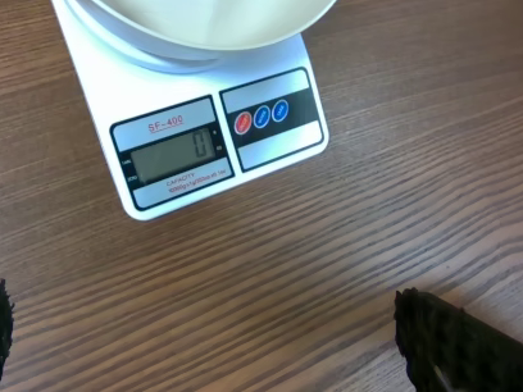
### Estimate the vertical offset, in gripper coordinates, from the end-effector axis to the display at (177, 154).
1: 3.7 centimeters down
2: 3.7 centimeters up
1

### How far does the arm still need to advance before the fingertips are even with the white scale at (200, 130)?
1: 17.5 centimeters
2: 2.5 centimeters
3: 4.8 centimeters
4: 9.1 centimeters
1

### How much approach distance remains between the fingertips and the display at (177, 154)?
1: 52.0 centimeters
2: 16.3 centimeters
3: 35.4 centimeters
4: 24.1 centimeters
2

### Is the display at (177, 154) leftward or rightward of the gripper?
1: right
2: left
2

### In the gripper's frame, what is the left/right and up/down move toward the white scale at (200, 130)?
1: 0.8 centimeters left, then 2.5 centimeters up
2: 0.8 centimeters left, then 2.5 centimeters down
2

